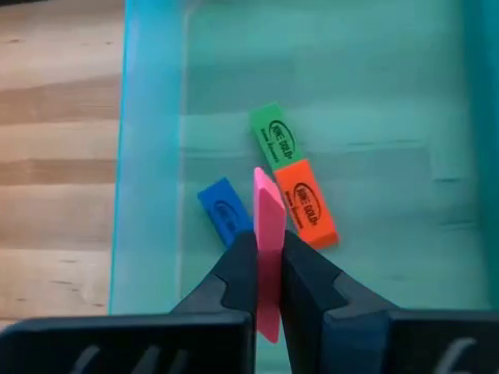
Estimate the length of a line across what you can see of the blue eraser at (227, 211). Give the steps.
Real size: about 2.0 cm
Opposite edges: (212, 221), (241, 203)
Size in pixels = sqrt((241 - 212)^2 + (221 - 203)^2) = 34 px
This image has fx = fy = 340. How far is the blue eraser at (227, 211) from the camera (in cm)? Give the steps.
Depth = focal length * real size / size in pixels = 340 * 2.0 / 34 = 20.0 cm
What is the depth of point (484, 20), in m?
0.182
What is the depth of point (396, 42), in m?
0.202
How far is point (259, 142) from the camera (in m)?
0.208
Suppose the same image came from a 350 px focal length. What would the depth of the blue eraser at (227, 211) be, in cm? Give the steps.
Depth = focal length * real size / size in pixels = 350 * 2.0 / 34 = 20.6 cm
